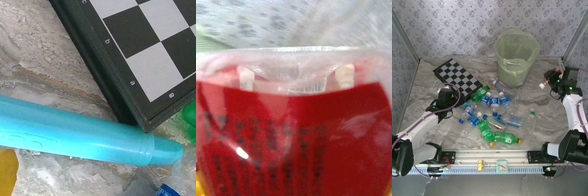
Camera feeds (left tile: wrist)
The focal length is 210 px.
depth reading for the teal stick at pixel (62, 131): 0.151 metres.
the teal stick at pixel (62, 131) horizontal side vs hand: Left.
